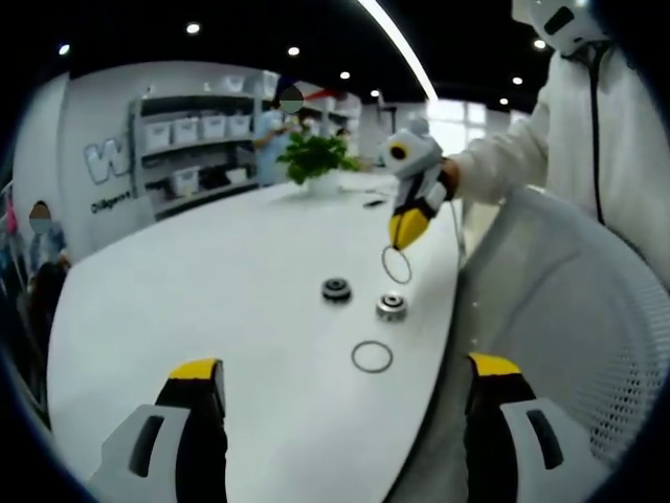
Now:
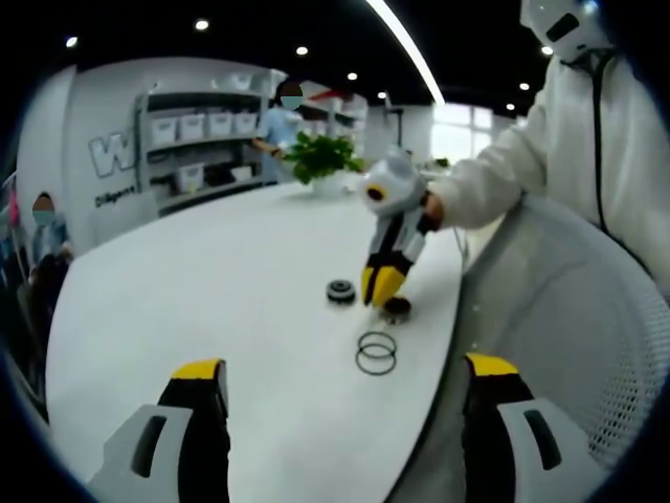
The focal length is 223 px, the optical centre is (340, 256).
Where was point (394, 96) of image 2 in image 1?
[387, 94]
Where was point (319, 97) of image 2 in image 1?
[312, 97]
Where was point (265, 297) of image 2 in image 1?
[261, 298]
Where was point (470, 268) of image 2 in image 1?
[466, 264]
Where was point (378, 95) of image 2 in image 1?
[371, 94]
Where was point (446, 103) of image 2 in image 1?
[439, 99]
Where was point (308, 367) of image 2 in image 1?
[305, 367]
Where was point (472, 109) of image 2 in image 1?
[466, 105]
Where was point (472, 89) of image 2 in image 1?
[465, 85]
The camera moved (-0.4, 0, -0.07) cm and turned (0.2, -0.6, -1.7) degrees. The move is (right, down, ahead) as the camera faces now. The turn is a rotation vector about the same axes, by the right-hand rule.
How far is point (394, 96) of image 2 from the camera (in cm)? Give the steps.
In image 1: (387, 94)
Lens distortion: too large to triangulate
Depth ≈ 428.5 cm
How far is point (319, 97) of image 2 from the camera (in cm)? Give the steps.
In image 1: (312, 97)
Lens distortion: too large to triangulate
Depth ≈ 322.1 cm
